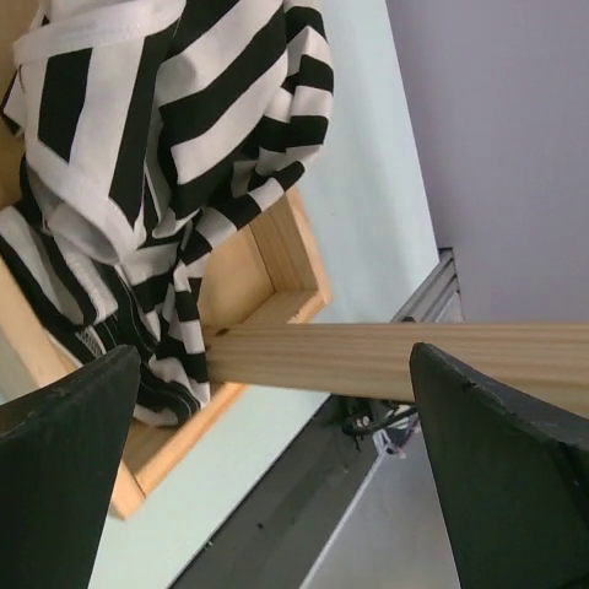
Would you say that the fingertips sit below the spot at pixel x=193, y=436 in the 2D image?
No.
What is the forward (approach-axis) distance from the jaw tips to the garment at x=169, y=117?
The garment at x=169, y=117 is 13.5 cm ahead.
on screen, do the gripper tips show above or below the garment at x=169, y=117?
The gripper tips appear below the garment at x=169, y=117 in the photo.
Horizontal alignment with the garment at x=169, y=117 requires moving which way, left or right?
Left, as far as I can tell.
